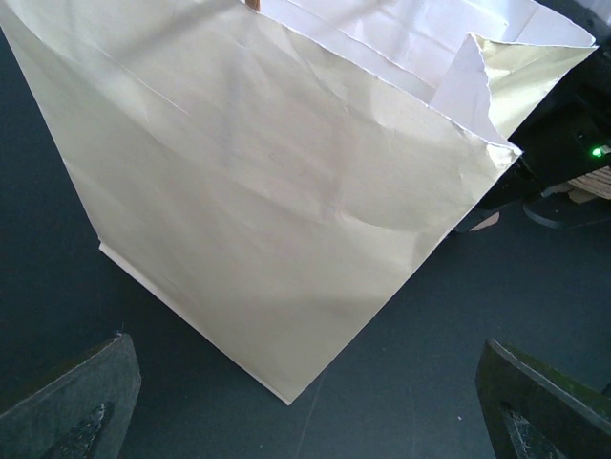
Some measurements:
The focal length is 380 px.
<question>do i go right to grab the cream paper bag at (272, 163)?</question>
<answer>no</answer>
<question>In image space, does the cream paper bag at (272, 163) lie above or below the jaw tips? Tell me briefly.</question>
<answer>In the photo, the cream paper bag at (272, 163) is above the jaw tips.</answer>
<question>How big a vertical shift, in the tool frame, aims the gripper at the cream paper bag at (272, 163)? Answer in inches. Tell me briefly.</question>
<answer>Just 1.6 in up.</answer>
